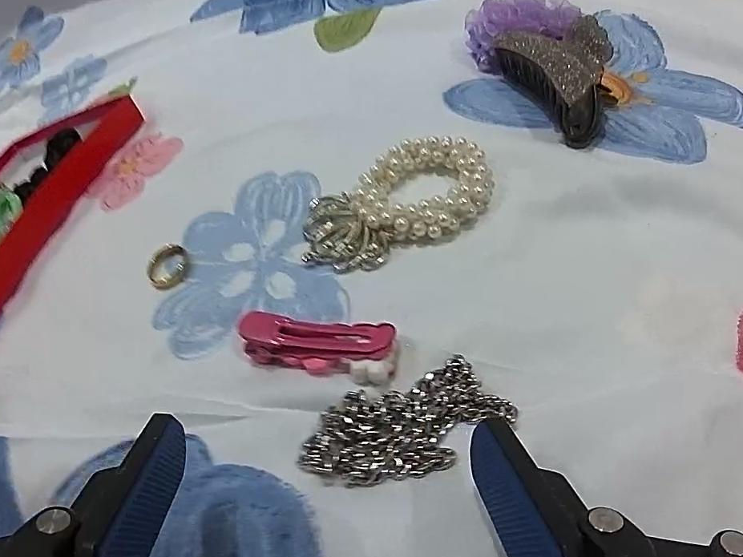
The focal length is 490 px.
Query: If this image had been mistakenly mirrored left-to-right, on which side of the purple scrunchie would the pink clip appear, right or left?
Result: right
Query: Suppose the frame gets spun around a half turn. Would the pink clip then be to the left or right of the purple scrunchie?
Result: right
